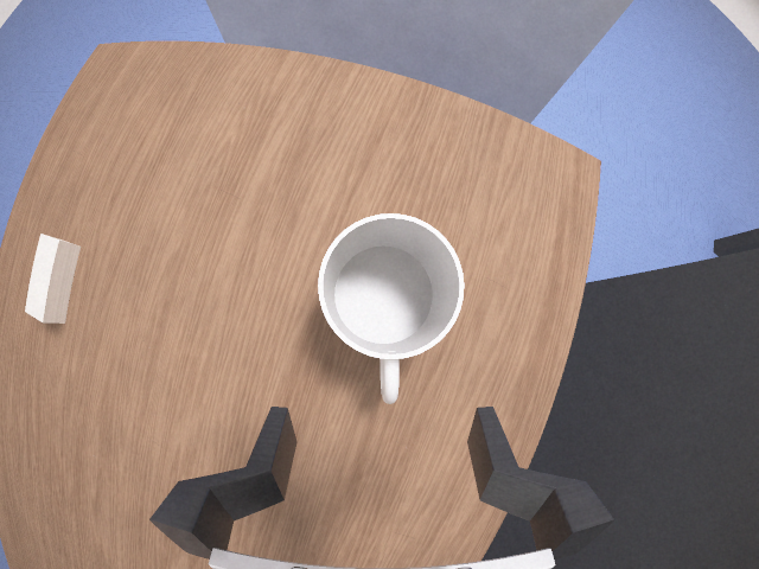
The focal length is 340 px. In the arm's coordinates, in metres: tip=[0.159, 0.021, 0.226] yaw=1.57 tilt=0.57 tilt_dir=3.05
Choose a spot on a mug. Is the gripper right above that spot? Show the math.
Mug: at (390, 291)
Where the gripper would land: (370, 363)
Error right in the image ≈ 0.017 m
Error up in the image ≈ 0.062 m
Image right, in the arm's axes = (cos(yaw), sin(yaw)) = (cos(1.57), sin(1.57)) = (0.001, 1.000)
Image up, in the arm's axes = (-sin(yaw), cos(yaw)) = (-1.000, 0.001)
Move = error right · image right + error up · image up = 0.017 · (0.001, 1.000) + 0.062 · (-1.000, 0.001) = (-0.062, 0.017) m
Target = tip + move = (0.159, 0.021) + (-0.062, 0.017) = (0.097, 0.038) m
Length of the move = √((-0.062)² + 0.017²) = 0.064 m
Lined up (within 0.02 m)? 0.064 ≥ 0.02, so no
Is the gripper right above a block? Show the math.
Block: at (51, 280)
Where the gripper would land: (370, 363)
Error right in the image ≈ -0.341 m
Error up in the image ≈ 0.067 m
Image right, in the arm's axes = (cos(yaw), sin(yaw)) = (cos(1.57), sin(1.57)) = (0.001, 1.000)
Image up, in the arm's axes = (-sin(yaw), cos(yaw)) = (-1.000, 0.001)
Move = error right · image right + error up · image up = -0.341 · (0.001, 1.000) + 0.067 · (-1.000, 0.001) = (-0.067, -0.341) m
Target = tip + move = (0.159, 0.021) + (-0.067, -0.341) = (0.092, -0.320) m
Length of the move = √((-0.067)² + (-0.341)²) = 0.348 m
Lined up (within 0.02 m)? 0.348 ≥ 0.02, so no
